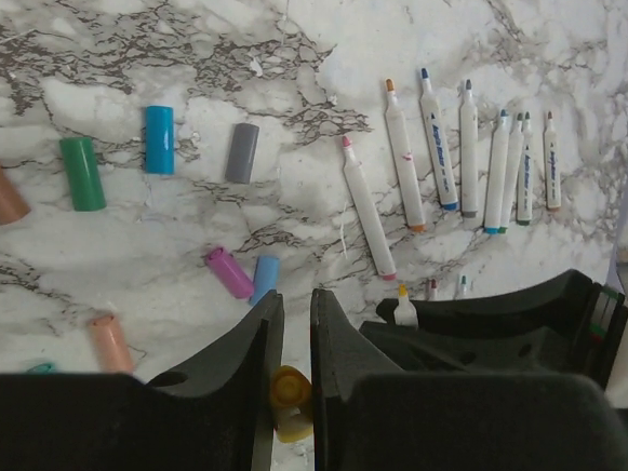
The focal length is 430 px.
distance from camera to the purple cap near [229, 272] (inches)	8.9
the spot at [493, 66] to the purple cap near [229, 272] dist (inches)	11.4
the spot at [58, 274] / the spot at [246, 389] distance (inches)	5.9
depth at the spot at [61, 75] (inches)	6.8
distance from the spot at [87, 49] to the spot at [61, 75] (inches)	0.6
the spot at [246, 389] depth estimate (inches)	2.9
